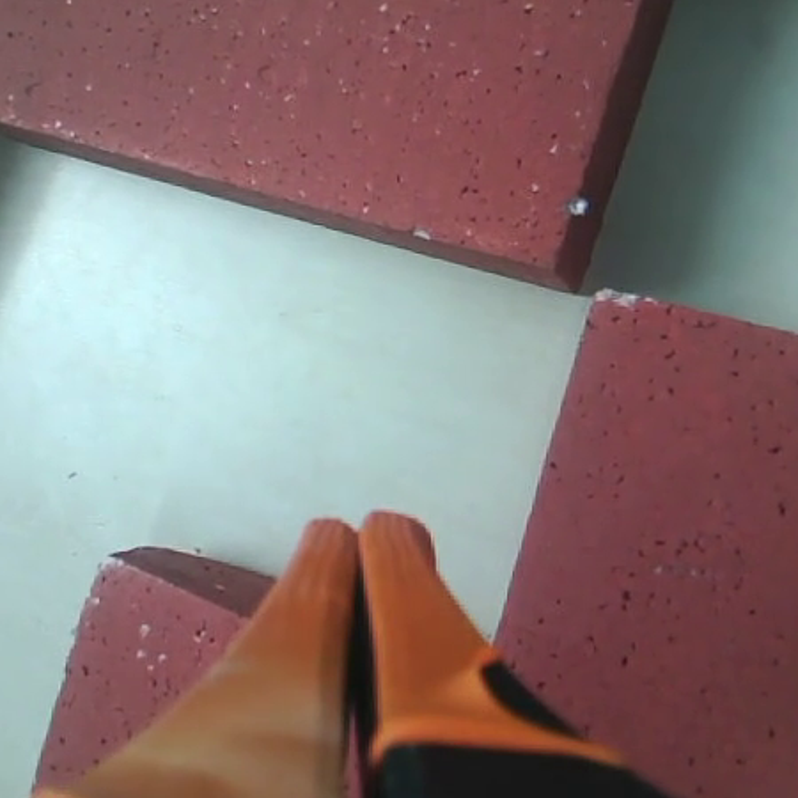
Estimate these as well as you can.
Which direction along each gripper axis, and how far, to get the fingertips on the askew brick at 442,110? 24 millimeters right, 49 millimeters up and 158 millimeters forward
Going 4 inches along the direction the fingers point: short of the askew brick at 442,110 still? yes
